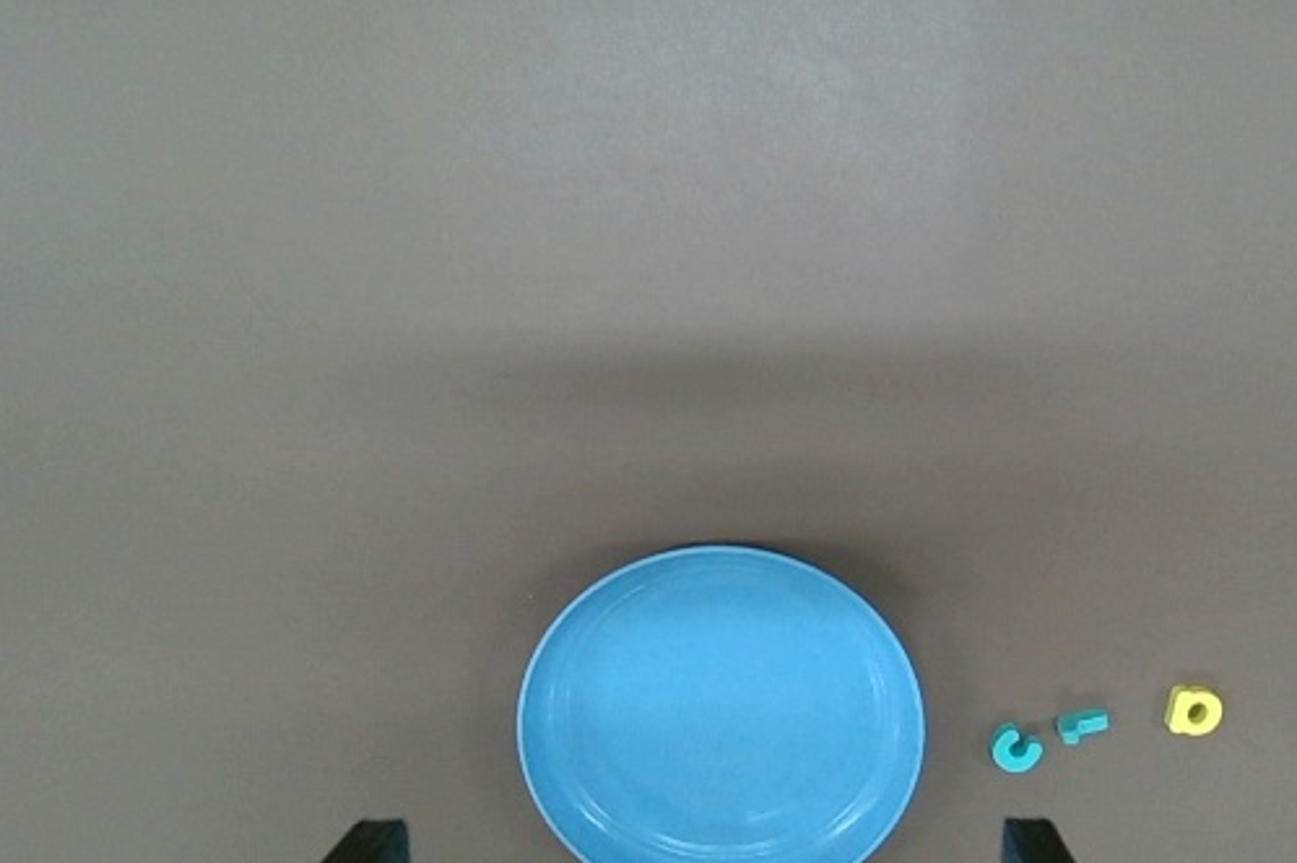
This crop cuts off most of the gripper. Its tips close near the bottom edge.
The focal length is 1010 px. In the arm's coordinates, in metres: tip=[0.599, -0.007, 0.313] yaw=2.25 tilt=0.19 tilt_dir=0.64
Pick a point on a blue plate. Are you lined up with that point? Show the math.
Blue plate: at (721, 721)
Going straight down, the gripper lands at: (754, 402)
Offset right in the image ≈ -0.020 m
Offset up in the image ≈ -0.163 m
Image right, in the arm's axes = (cos(yaw), sin(yaw)) = (cos(2.25), sin(2.25)) = (-0.628, 0.778)
Image up, in the arm's axes = (-sin(yaw), cos(yaw)) = (-0.778, -0.628)
Move = offset right × image right + offset up × image up = -0.020 × (-0.628, 0.778) + (-0.163) × (-0.778, -0.628) = (0.139, 0.087) m
Goal = tip + move = (0.599, -0.007) + (0.139, 0.087) = (0.738, 0.080) m
Length of the move = √(0.139² + 0.087²) = 0.164 m
Lined up (within 0.02 m)? 0.164 ≥ 0.02, so no
